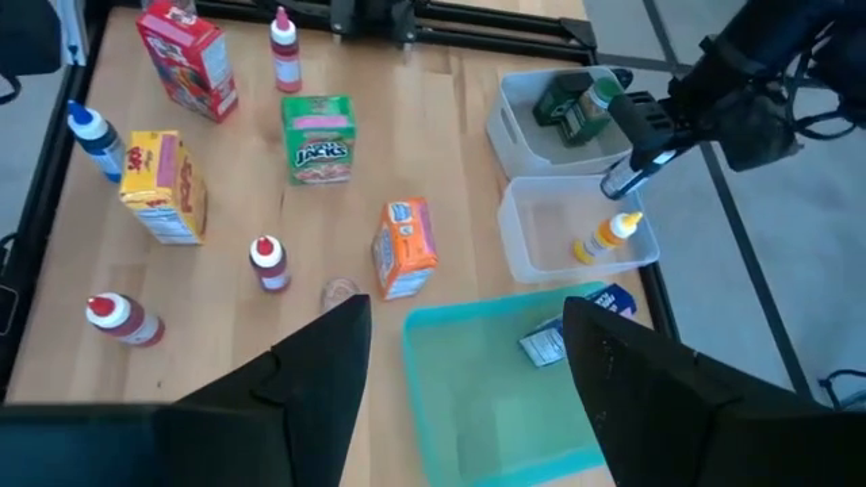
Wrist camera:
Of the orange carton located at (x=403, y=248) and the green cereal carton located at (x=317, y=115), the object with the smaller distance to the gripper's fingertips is the orange carton.
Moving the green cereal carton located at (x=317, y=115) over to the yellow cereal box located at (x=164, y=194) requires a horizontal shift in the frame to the left.
